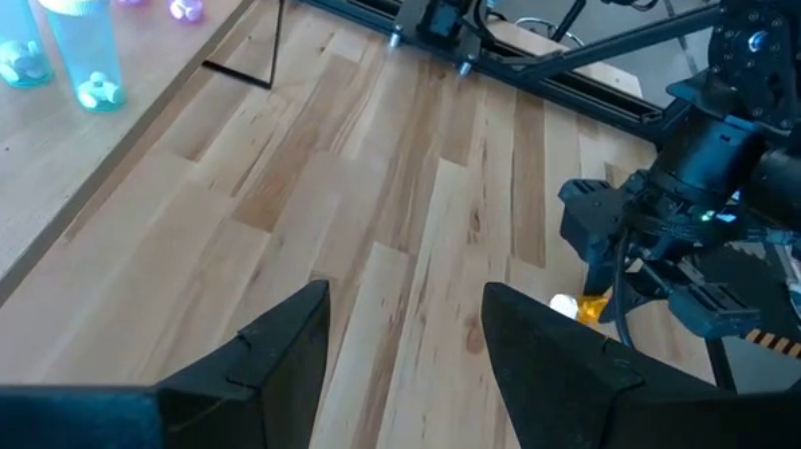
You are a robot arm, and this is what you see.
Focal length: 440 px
At a constant speed, which of the white cap at pixel [81, 2] or the pink white-capped bottle at pixel [188, 16] would the camera reach sooner if heading straight for it?

The white cap

With two side-by-side cameras at this spot, which would have the smaller pixel offset between views: the white cap at pixel [81, 2] or the pink white-capped bottle at pixel [188, 16]?

The pink white-capped bottle

Sweeping left in the camera image, does the gripper travel toward or away from the pink white-capped bottle at pixel [188, 16]?

Toward

